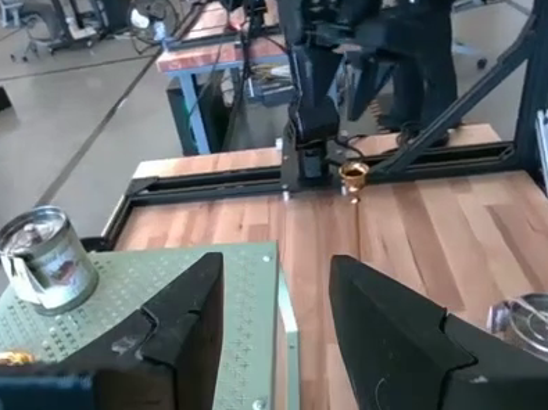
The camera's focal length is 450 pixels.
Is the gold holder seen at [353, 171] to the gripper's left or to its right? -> right
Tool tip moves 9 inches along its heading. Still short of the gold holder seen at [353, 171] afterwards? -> Yes.
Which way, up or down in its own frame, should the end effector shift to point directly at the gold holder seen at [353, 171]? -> Down.
